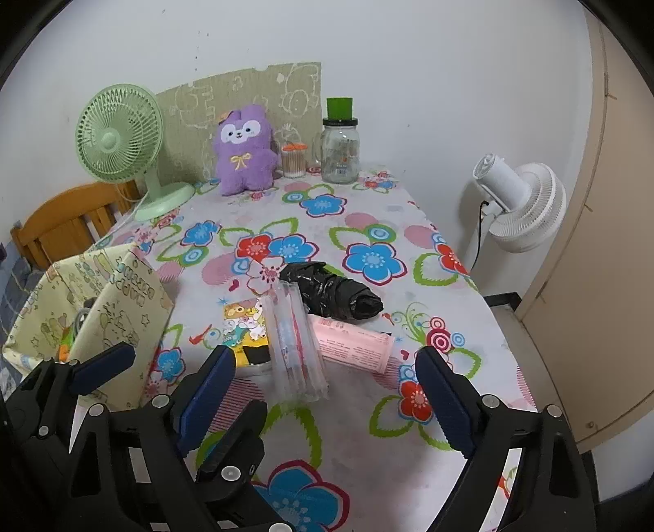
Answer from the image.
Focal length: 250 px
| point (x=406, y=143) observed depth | 58.3 cm |
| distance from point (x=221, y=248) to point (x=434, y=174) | 62.2 cm |
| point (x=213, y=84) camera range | 42.7 cm |
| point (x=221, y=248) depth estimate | 35.2 cm |
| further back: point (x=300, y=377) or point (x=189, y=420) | Point (x=300, y=377) |
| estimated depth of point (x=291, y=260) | 32.5 cm |
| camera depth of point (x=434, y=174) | 64.8 cm |
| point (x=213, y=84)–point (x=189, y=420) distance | 67.3 cm |
